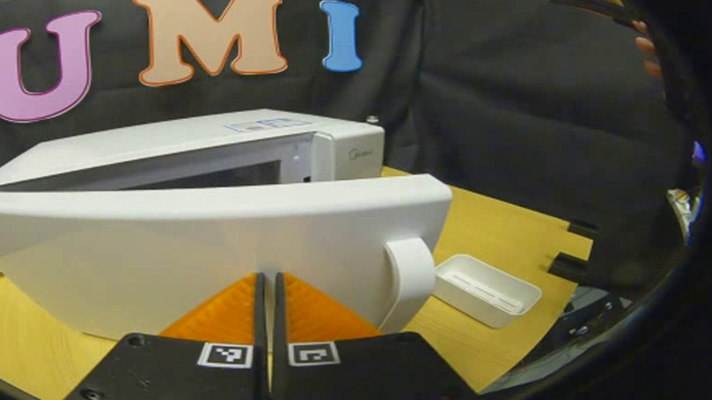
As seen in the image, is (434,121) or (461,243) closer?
(461,243)

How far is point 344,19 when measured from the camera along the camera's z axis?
0.73 meters

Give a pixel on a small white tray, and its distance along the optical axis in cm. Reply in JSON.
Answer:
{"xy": [489, 289], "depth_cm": 36.0}

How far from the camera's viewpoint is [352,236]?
0.472 ft

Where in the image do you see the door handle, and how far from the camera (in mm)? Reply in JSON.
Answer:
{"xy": [410, 276], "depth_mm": 147}

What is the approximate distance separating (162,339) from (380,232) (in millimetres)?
111

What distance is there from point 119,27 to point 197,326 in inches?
25.78

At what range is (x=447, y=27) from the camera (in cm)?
92.7

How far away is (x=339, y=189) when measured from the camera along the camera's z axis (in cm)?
14.3

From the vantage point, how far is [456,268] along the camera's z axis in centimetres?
39.2

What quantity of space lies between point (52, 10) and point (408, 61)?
3.404 feet

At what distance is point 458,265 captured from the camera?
0.39 meters

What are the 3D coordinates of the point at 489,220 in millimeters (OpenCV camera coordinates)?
(289, 54, 580)

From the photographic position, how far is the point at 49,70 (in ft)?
0.89

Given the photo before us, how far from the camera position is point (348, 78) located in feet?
2.71

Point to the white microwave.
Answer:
[195, 142]

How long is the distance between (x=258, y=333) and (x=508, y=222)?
1.963 feet

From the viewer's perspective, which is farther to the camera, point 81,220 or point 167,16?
point 167,16

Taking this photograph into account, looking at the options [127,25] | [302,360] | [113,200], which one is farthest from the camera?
[127,25]

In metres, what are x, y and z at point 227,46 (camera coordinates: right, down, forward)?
(-0.274, -0.402, 0.534)
